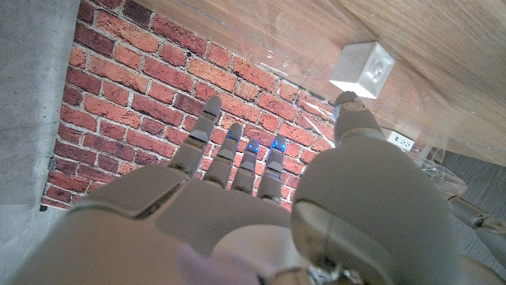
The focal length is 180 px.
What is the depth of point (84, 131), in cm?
69.2
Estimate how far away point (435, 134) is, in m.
0.544
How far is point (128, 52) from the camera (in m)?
0.631
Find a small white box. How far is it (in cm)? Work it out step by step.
Pixel: (364, 66)
Endpoints: (340, 57), (386, 78)
Size in pixels = √((386 − 340)² + (78 − 57)²) = 51 px
True size ≈ 7.1 cm
Depth = focal length × true size ÷ size in pixels = 180 × 7.1 ÷ 51 = 25.1 cm
